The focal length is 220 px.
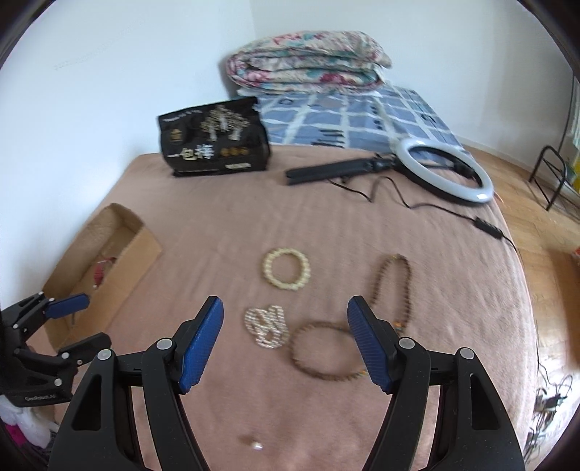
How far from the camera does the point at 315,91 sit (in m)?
0.85

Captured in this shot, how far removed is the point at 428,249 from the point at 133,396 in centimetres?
44.7

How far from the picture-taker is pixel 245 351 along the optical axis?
220mm

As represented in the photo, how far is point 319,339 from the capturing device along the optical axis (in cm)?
22.0

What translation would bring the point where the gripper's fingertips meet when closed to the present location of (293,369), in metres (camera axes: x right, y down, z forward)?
(0.008, 0.096, 0.073)

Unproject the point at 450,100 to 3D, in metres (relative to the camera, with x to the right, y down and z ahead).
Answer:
(1.094, -0.932, 0.948)

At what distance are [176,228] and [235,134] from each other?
206 mm

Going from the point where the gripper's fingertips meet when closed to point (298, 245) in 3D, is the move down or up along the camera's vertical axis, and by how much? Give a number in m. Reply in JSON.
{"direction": "up", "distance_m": 0.030}

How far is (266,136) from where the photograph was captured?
401 millimetres

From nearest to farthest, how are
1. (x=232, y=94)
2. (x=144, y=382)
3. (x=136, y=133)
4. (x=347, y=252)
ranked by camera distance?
(x=144, y=382) < (x=347, y=252) < (x=136, y=133) < (x=232, y=94)

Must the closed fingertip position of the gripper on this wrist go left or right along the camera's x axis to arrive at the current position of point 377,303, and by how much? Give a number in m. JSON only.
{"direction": "right", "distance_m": 0.107}

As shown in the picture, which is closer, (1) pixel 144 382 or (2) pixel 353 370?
(1) pixel 144 382

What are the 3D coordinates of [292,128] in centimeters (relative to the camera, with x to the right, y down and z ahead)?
(2.2, -32.7, 59.2)

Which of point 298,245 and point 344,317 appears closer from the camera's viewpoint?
point 344,317

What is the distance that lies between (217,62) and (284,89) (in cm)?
36.9

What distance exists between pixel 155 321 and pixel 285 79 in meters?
1.04

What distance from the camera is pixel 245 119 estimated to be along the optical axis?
1.207 ft

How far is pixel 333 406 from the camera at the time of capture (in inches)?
6.77

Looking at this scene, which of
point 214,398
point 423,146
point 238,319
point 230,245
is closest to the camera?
point 214,398

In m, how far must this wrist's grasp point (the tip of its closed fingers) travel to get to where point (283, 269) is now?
0.15

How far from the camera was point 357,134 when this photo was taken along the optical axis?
53.6 cm

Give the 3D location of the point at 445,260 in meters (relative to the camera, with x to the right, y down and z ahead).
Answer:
(0.228, 0.028, 0.257)

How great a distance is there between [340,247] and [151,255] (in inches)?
11.13

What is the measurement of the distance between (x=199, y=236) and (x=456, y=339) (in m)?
0.39

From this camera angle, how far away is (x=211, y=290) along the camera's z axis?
273 mm

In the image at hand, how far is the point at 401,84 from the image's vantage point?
3.346ft
